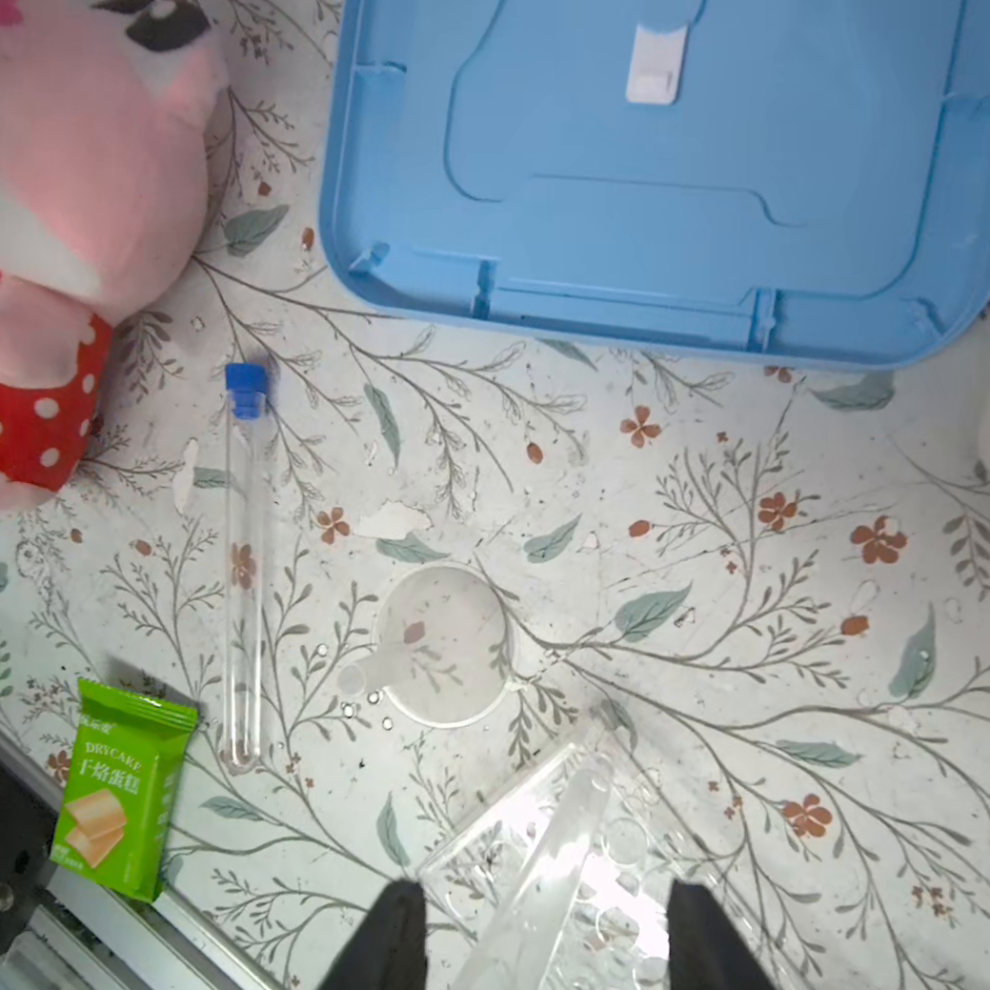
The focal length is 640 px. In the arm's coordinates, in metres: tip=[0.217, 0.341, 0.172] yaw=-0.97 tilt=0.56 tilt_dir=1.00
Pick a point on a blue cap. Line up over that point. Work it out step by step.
Blue cap: at (245, 374)
Spot straight below the gripper: (637, 714)
Offset right in the image ≈ -0.157 m
Offset up in the image ≈ 0.127 m
Image right, in the arm's axes = (cos(yaw), sin(yaw)) = (cos(-0.97), sin(-0.97)) = (0.565, -0.825)
Image up, in the arm's axes = (-sin(yaw), cos(yaw)) = (0.825, 0.565)
Move = offset right * image right + offset up * image up = -0.157 * (0.565, -0.825) + 0.127 * (0.825, 0.565) = (0.016, 0.201) m
New position = tip + move = (0.217, 0.341) + (0.016, 0.201) = (0.233, 0.542) m
Distance to move = sqrt(0.016^2 + 0.201^2) = 0.202 m
Lined up already (within 0.02 m)? 0.202 >= 0.02, so no
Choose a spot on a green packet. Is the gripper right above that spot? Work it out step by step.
Green packet: at (131, 728)
Spot straight below the gripper: (637, 714)
Offset right in the image ≈ -0.212 m
Offset up in the image ≈ -0.010 m
Image right, in the arm's axes = (cos(yaw), sin(yaw)) = (cos(-0.97), sin(-0.97)) = (0.565, -0.825)
Image up, in the arm's axes = (-sin(yaw), cos(yaw)) = (0.825, 0.565)
Move = offset right * image right + offset up * image up = -0.212 * (0.565, -0.825) + (-0.010) * (0.825, 0.565) = (-0.128, 0.169) m
New position = tip + move = (0.217, 0.341) + (-0.128, 0.169) = (0.089, 0.510) m
Distance to move = sqrt((-0.128)^2 + 0.169^2) = 0.212 m
Lined up (within 0.02 m)? 0.212 >= 0.02, so no
